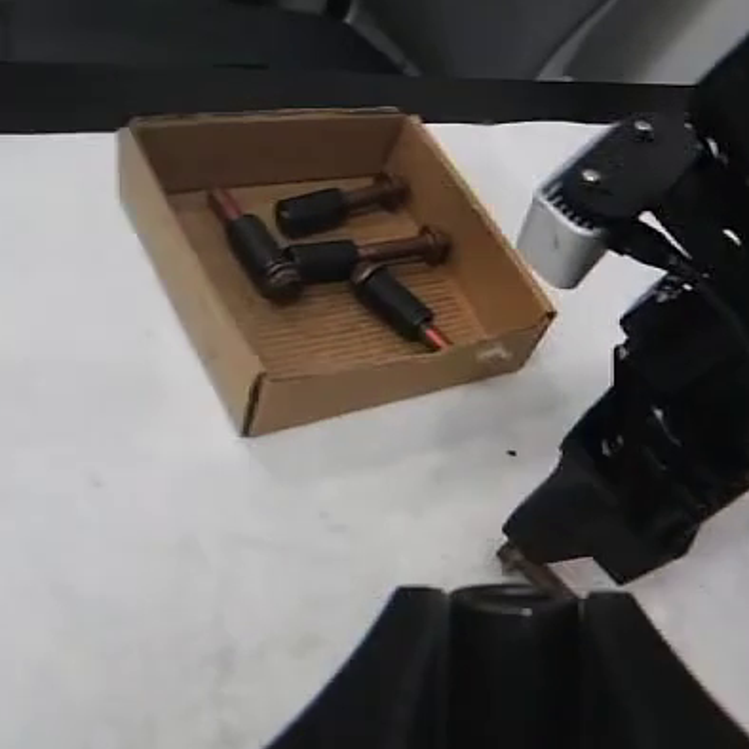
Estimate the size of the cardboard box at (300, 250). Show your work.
Real span ≈ 15.7 cm
Edge pixels: (163, 286), (482, 205)
Apparent span = √((482 − 163)² + (286 − 205)²) = 329 px
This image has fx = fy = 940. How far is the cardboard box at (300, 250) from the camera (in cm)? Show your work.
Distance from the camera = focal length × real span ÷ apparent span = 940 × 15.7 ÷ 329 = 44.9 cm
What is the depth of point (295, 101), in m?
0.55
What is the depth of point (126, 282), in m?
0.41
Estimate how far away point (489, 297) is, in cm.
46.9
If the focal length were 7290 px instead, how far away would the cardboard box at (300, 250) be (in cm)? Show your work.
Distance from the camera = focal length × real span ÷ apparent span = 7290 × 15.7 ÷ 329 = 347.9 cm
